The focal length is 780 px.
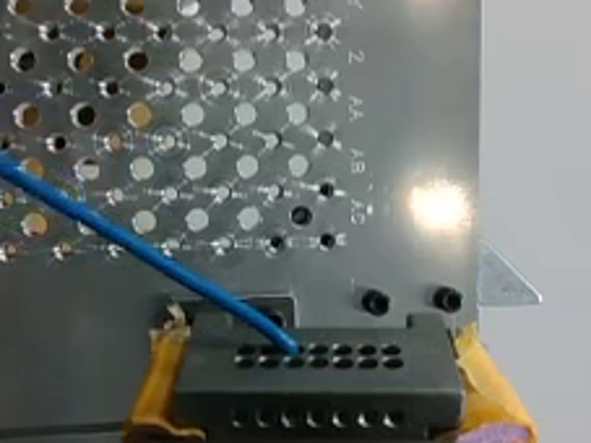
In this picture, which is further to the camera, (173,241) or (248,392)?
(173,241)

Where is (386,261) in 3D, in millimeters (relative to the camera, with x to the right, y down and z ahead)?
(36, 16, 310)

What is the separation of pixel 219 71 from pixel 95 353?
117 mm

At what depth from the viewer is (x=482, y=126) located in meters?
0.330

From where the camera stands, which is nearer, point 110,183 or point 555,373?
point 110,183

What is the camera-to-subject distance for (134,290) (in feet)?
0.983

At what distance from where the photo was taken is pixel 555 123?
335 mm

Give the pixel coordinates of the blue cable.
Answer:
[100, 222]

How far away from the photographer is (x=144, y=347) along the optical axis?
30.2 centimetres

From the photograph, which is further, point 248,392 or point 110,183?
point 110,183

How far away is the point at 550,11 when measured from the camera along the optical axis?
0.327 m

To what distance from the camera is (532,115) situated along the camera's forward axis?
0.333 m

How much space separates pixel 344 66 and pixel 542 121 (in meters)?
0.093

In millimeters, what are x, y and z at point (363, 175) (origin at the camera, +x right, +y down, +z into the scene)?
(26, -18, 307)

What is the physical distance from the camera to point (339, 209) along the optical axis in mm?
307

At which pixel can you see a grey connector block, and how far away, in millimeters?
(321,368), 113 millimeters

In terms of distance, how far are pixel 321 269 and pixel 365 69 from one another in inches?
3.12

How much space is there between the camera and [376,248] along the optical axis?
30.9cm

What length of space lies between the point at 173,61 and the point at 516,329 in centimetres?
18.6
